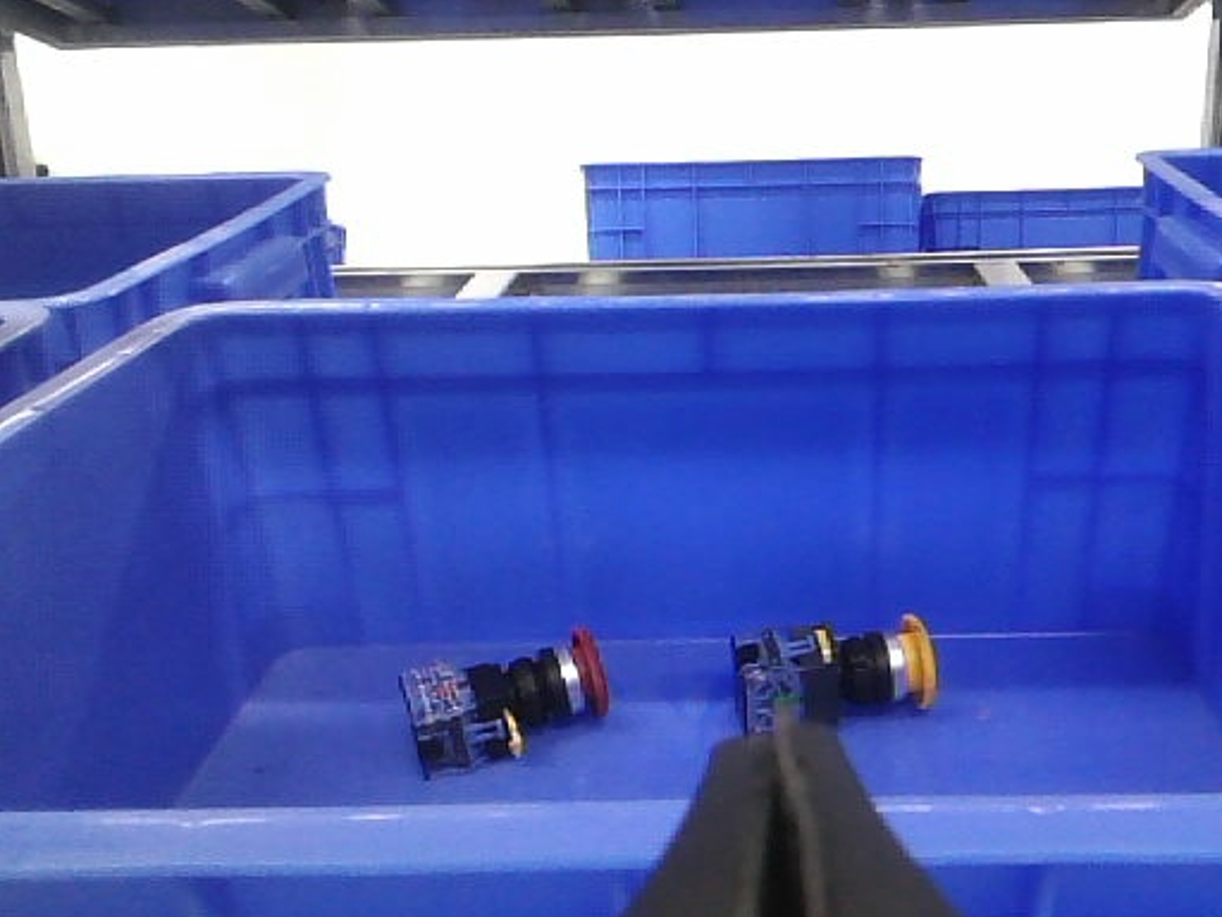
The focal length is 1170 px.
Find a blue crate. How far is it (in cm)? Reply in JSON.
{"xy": [786, 204], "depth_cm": 151.1}
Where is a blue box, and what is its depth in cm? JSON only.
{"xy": [1208, 777], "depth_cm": 44.2}
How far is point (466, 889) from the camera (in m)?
0.20
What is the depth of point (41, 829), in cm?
19.4
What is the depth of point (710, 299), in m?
0.47
